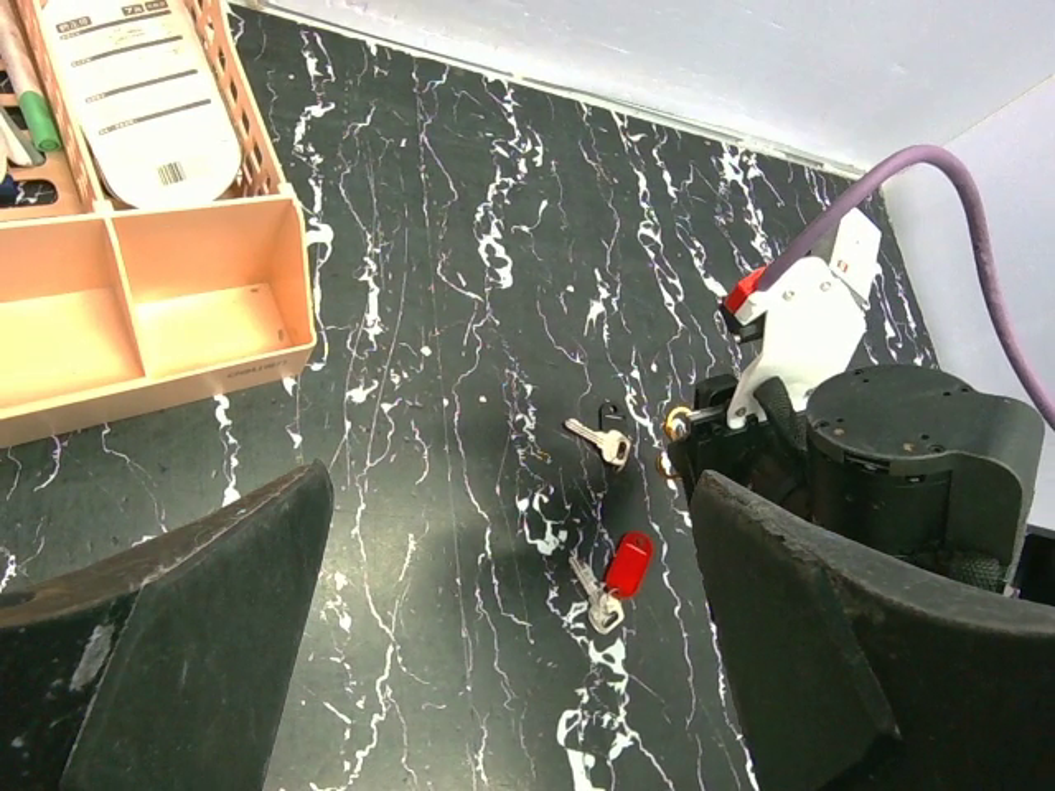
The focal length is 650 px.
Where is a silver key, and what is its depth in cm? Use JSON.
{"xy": [614, 444], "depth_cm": 46.3}
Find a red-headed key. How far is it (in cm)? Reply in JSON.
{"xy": [623, 577], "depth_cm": 42.6}
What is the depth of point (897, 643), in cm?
6.8
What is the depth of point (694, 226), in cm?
59.2
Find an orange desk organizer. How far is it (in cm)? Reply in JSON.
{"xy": [86, 350], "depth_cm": 32.3}
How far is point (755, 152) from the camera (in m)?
0.680
